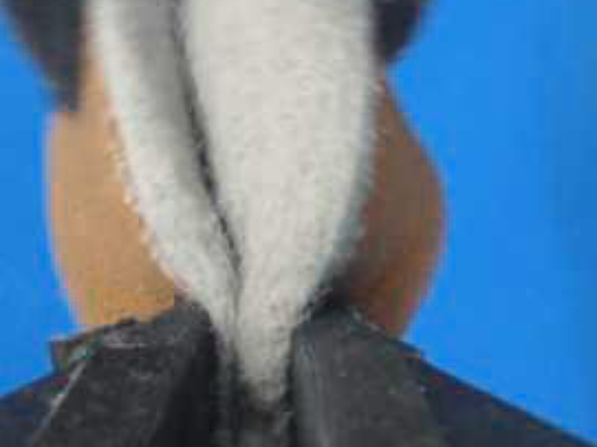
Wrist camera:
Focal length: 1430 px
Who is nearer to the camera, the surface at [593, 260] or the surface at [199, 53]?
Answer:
I'd say the surface at [199, 53].
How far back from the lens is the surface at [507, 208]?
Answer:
Approximately 32.7 cm.
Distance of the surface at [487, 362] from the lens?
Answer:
Maybe 31.1 cm.
